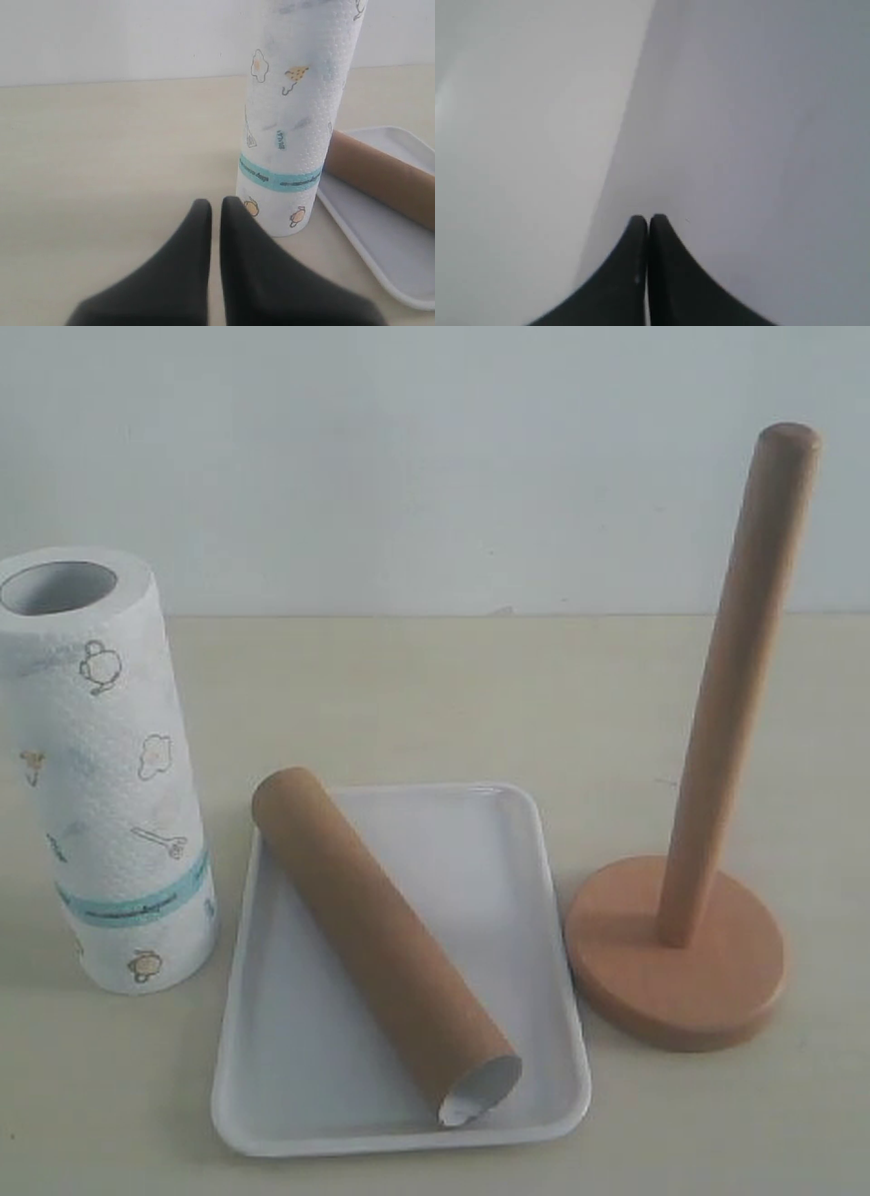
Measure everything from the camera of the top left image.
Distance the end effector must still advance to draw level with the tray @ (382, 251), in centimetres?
16.8 centimetres
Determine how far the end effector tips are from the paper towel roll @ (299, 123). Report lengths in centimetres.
17.0 centimetres
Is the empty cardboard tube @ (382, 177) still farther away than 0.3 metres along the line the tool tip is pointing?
no
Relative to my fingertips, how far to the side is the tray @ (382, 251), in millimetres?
right: 157 millimetres
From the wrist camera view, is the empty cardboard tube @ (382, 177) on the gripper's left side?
no
